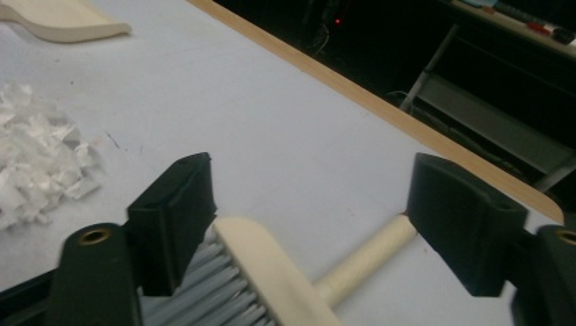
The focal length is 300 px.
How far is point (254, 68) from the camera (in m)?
0.416
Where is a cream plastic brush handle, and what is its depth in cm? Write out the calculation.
Location: (352, 270)
Opposite edges: (358, 250), (375, 269)
Span in the image = sqrt((375 - 358)**2 + (269 - 250)**2) = 25 px
True span ~ 1.9 cm
Depth = focal length * true span / span in the image = 300 * 1.9 / 25 = 22.8 cm
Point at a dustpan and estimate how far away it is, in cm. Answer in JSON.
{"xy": [72, 16], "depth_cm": 38.3}
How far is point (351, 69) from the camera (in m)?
1.878
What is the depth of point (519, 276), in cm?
6.6
